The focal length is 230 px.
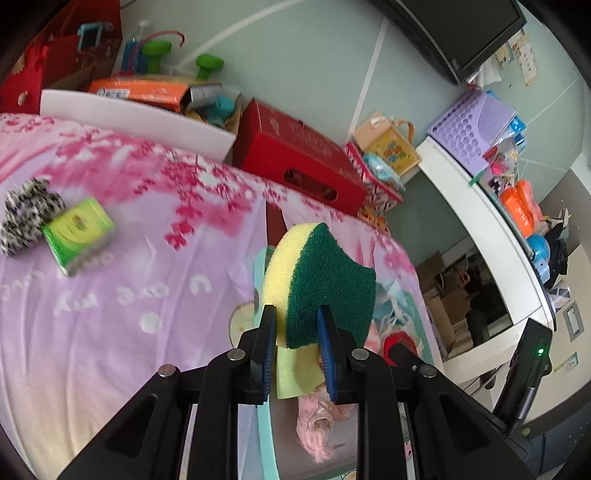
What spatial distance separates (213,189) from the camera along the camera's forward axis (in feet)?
0.92

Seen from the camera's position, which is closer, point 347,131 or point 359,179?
point 359,179

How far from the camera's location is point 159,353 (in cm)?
14.1

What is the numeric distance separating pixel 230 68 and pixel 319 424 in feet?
2.35

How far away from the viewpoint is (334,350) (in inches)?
3.23

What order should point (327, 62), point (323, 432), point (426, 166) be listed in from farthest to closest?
1. point (426, 166)
2. point (327, 62)
3. point (323, 432)

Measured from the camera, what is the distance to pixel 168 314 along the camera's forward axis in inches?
6.45

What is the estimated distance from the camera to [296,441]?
0.15 m

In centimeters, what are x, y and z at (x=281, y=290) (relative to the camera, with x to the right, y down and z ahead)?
(-0.7, 1.9, 11.8)

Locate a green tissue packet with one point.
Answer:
[79, 236]

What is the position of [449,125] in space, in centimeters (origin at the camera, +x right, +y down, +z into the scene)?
(55.0, -45.7, 57.0)

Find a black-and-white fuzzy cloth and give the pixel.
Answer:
[26,214]

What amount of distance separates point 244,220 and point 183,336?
165mm

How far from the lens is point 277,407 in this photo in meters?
0.17

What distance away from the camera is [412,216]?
3.717 feet

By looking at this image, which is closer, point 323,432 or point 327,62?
point 323,432

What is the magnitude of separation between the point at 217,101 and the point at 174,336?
0.51m

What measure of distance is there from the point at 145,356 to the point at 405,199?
1.16 metres

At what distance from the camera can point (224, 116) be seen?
444mm
